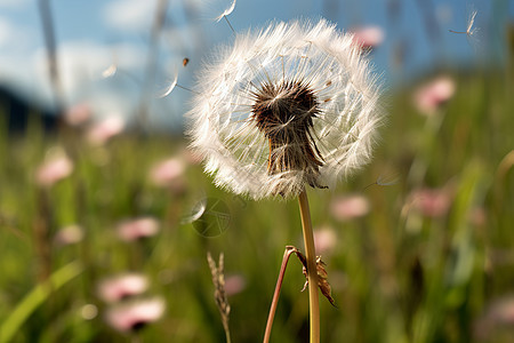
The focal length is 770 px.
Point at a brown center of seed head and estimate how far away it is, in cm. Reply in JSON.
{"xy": [289, 128], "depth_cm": 19.2}
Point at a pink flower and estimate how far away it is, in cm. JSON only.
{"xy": [135, 314], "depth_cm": 34.0}
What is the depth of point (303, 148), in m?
0.191
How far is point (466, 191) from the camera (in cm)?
40.4
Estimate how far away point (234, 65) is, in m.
0.208
